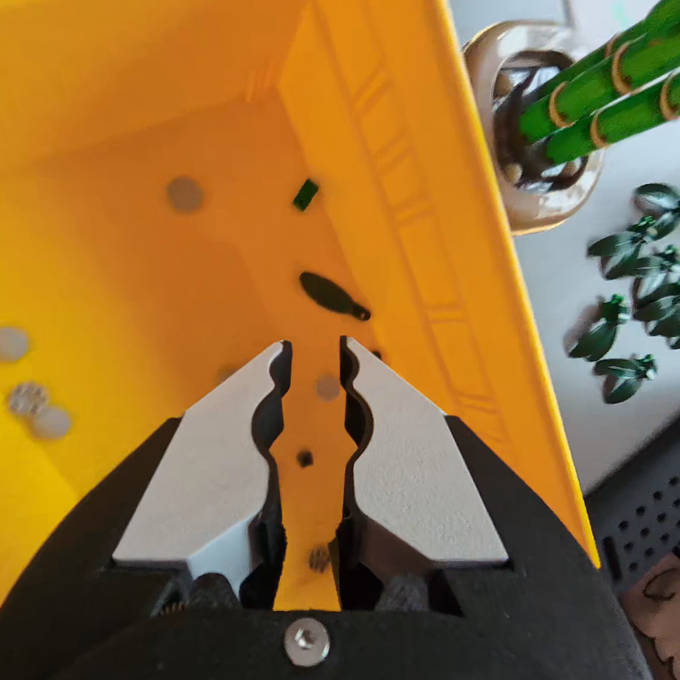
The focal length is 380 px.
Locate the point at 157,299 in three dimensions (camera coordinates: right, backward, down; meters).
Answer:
(-0.092, -0.187, -0.018)

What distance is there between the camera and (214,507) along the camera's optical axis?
0.068 metres

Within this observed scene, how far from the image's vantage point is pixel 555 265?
29.1 cm

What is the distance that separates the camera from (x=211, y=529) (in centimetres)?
6.4

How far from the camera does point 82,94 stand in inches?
5.76

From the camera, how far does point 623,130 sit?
180 millimetres

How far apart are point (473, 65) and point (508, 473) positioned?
0.628 feet

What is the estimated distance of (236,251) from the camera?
201 mm

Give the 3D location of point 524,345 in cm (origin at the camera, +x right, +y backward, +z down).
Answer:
(7.0, -15.2, 0.4)

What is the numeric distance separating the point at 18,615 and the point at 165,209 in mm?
176

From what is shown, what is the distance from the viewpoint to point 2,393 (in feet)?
0.527

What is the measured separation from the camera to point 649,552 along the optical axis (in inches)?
13.06

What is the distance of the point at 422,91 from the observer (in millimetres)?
141

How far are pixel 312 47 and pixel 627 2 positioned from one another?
0.262 meters

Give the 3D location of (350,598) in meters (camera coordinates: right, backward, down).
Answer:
(0.005, -0.221, 0.162)
